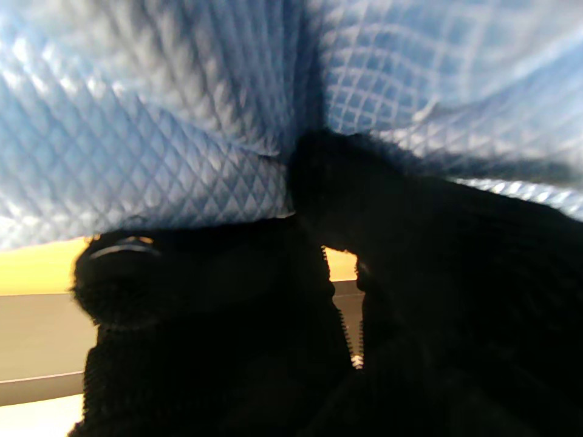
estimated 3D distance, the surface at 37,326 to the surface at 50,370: 6.1cm
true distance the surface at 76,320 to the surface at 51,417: 11.6cm
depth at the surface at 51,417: 40.5cm
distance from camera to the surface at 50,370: 43.1cm
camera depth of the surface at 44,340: 44.0cm
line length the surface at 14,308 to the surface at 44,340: 6.0cm
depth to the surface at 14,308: 44.1cm
